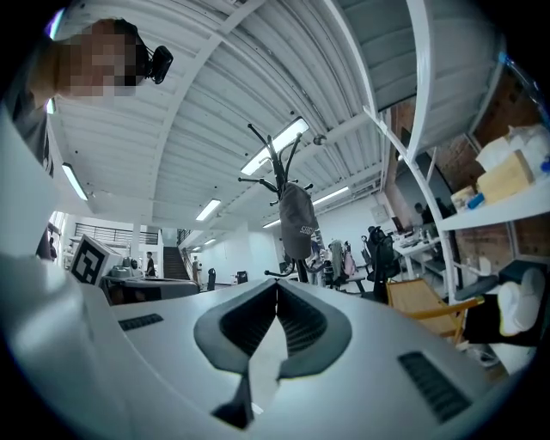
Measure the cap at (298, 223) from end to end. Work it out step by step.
Physical span ≈ 26.5 cm
Edge pixels: (294, 184), (303, 259)
Span in the image = √((303 - 294)² + (259 - 184)²) = 76 px
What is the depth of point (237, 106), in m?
1.35
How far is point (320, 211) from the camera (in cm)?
496.0
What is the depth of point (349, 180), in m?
3.45
